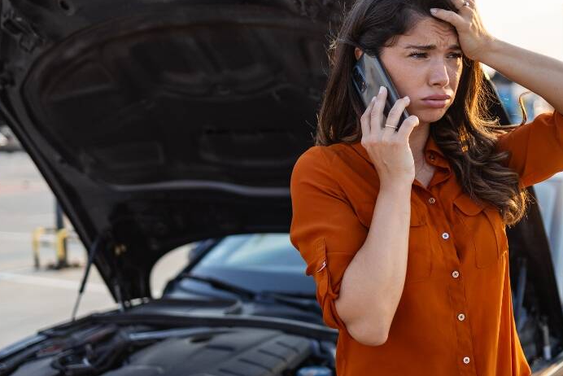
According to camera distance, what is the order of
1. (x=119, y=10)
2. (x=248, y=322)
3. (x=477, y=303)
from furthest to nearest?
(x=248, y=322) → (x=119, y=10) → (x=477, y=303)

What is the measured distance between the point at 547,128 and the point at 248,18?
118 centimetres

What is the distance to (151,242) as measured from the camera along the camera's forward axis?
13.5 ft

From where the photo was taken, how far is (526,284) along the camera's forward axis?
2.88 m

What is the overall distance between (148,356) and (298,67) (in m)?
1.36

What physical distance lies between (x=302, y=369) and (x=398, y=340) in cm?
169

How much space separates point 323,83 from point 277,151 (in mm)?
634

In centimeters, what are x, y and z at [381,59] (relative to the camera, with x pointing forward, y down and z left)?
(169, -27, -21)

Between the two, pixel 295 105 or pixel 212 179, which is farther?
pixel 212 179

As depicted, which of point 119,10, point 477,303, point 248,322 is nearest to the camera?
point 477,303

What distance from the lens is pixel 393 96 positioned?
5.34 ft

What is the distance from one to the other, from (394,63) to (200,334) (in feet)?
7.16

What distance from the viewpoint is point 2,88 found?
3247 mm

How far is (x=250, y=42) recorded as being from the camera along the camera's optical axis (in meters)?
2.85

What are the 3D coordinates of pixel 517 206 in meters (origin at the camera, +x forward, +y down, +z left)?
(1.85, 0.04, -0.55)

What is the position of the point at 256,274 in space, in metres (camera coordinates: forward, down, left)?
(4.06, 0.43, 0.12)

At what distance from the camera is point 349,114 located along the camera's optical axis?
181cm

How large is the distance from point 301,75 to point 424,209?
134 cm

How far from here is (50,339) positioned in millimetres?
3674

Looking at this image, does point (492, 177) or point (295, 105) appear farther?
point (295, 105)

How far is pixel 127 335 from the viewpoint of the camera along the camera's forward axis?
12.0 ft

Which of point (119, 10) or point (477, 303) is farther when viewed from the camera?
point (119, 10)

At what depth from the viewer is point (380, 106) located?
1587 millimetres
